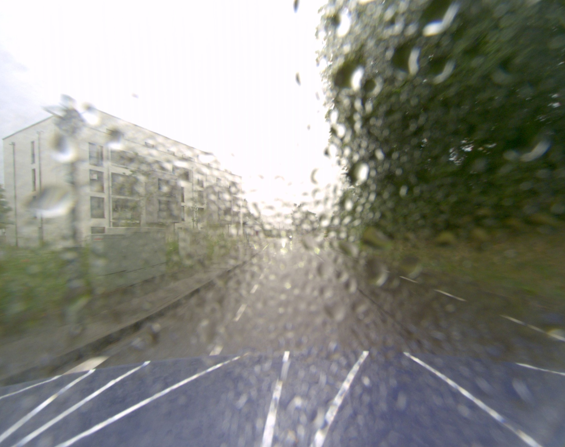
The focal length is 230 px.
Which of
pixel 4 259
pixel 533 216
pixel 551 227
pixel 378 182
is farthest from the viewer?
pixel 378 182

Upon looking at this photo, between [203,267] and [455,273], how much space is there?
1059 centimetres

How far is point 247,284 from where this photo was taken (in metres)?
7.82

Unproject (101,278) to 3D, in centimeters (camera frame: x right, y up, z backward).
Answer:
(-422, -130, -545)

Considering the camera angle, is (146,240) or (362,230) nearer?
(146,240)

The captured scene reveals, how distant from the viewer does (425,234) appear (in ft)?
43.7

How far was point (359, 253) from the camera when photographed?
17639mm

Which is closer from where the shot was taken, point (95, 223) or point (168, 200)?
point (95, 223)

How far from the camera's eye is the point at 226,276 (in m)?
8.85

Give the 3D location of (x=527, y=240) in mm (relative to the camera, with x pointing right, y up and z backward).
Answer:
(8068, -553, -7475)

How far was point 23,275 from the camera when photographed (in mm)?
4920

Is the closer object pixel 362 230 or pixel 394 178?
pixel 394 178

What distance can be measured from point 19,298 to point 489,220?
14.2 meters

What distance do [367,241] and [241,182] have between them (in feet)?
115

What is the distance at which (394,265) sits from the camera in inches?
462

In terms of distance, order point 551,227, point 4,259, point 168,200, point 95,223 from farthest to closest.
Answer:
point 168,200 → point 95,223 → point 551,227 → point 4,259

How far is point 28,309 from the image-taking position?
4.18m

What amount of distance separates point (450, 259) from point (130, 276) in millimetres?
11295

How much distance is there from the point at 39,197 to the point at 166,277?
1093 inches

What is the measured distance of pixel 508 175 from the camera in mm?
7114

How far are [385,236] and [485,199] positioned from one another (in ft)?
29.1

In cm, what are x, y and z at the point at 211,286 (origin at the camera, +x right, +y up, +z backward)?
(-222, -197, -724)

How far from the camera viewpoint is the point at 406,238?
1528cm
